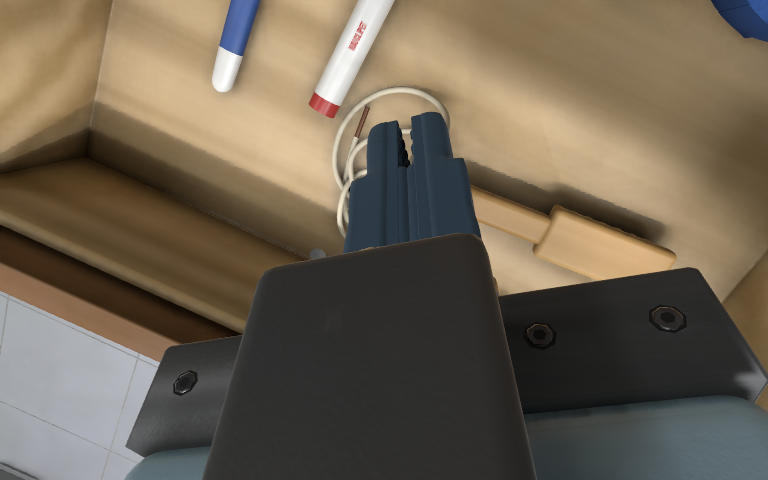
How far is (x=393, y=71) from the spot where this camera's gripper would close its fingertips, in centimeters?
12.2

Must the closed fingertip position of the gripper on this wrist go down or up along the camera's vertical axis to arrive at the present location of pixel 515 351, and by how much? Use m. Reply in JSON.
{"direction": "down", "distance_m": 0.048}

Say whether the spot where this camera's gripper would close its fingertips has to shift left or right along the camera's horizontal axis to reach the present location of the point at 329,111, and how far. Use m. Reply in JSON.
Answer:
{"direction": "left", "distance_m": 0.042}

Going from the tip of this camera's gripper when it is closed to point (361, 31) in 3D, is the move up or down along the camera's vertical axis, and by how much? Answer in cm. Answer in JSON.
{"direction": "up", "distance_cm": 8.1}

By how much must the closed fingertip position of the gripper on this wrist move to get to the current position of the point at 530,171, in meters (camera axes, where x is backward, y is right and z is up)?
(-0.112, 0.078, 0.010)

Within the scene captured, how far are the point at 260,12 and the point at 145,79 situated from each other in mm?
86

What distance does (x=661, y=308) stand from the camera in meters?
0.064

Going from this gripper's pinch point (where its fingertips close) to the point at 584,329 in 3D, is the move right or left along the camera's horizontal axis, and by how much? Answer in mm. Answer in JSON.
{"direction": "right", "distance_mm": 20}

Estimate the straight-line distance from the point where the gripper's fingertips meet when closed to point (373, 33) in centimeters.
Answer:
11.8

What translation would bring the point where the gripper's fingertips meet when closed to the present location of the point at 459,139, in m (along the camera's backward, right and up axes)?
(-0.110, 0.035, 0.030)

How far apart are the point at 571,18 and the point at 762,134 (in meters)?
0.125

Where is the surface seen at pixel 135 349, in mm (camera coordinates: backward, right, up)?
(-207, -116, -51)

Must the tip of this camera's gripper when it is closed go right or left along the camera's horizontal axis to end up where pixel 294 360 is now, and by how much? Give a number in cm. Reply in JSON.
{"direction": "left", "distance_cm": 2.0}

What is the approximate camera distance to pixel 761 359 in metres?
0.238

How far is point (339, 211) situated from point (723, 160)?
0.737ft

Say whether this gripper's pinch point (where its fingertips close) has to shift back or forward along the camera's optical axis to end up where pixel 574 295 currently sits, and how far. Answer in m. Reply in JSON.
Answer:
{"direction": "back", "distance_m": 0.085}

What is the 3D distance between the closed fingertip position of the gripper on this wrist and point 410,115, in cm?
11.8

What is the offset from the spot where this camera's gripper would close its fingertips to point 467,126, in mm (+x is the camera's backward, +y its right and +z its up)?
(-107, 39, 37)

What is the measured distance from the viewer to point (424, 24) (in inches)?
9.71

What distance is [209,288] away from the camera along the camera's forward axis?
23.2 cm
